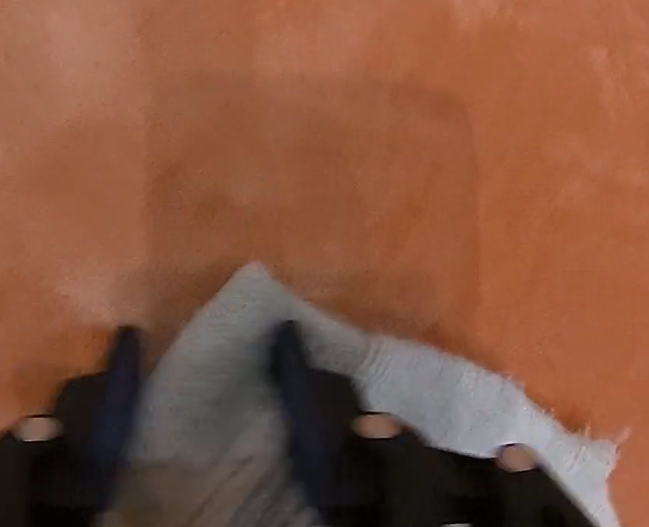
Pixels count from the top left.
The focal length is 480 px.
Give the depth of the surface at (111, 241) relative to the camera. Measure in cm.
Roughly 8.8 cm.

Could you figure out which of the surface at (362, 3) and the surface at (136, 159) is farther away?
The surface at (362, 3).

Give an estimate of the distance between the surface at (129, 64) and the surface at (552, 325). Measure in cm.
Roughly 14.3 cm.

